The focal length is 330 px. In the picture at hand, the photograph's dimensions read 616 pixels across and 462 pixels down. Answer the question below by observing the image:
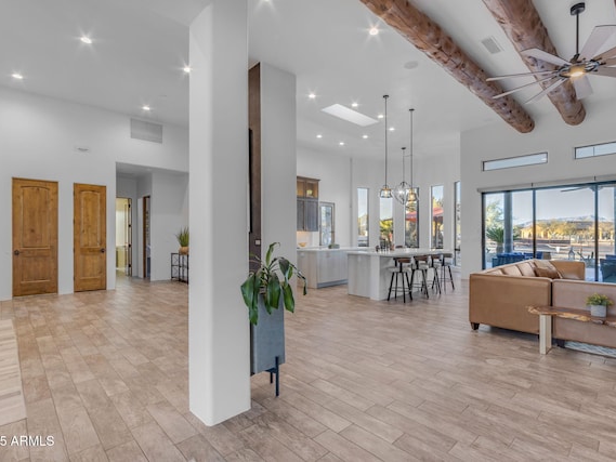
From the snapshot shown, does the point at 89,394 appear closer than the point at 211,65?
No

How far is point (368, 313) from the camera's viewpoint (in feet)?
18.2

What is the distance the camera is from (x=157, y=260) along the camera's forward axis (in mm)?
9392

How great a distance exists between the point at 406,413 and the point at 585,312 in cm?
266

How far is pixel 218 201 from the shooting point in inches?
94.7

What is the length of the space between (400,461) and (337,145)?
31.4 feet

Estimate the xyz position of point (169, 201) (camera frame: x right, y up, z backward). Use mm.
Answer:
(-3923, 832, -9664)

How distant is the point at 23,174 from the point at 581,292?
379 inches

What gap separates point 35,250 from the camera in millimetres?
7125

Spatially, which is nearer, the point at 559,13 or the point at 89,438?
the point at 89,438

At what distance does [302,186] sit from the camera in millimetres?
10627

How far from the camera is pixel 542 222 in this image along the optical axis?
7979 millimetres

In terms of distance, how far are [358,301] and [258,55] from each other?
15.3ft

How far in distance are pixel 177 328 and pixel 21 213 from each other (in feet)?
15.8

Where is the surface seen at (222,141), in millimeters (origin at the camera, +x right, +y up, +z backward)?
(-613, 648, -2435)

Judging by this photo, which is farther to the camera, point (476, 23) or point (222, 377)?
point (476, 23)

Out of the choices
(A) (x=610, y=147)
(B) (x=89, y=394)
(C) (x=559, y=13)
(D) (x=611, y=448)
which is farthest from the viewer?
(A) (x=610, y=147)

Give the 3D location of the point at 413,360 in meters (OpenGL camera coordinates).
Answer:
(1.12, -1.38, -3.48)

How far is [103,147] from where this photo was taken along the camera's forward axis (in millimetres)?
7913

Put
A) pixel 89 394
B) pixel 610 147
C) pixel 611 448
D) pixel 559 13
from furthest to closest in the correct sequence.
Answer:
pixel 610 147, pixel 559 13, pixel 89 394, pixel 611 448

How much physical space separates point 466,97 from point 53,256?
928cm

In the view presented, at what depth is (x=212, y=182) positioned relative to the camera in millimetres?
2386

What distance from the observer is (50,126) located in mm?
7232
